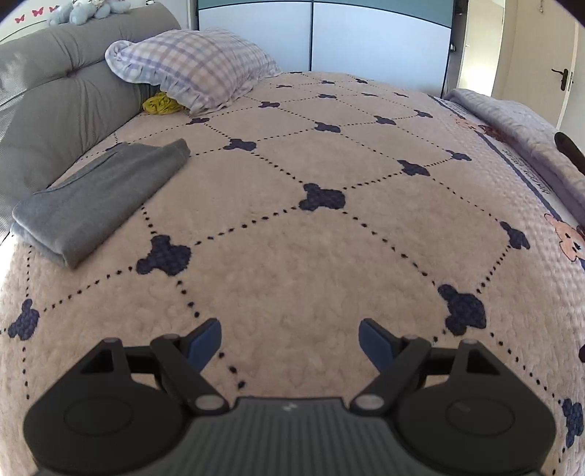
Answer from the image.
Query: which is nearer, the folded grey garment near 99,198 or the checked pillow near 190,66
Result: folded grey garment
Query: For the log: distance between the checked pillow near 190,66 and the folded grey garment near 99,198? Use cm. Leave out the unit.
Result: 51.1
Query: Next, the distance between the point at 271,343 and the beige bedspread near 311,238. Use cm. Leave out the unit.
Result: 12.8
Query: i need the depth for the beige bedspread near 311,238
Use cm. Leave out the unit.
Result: 29.2
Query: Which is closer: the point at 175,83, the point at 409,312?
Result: point at 409,312
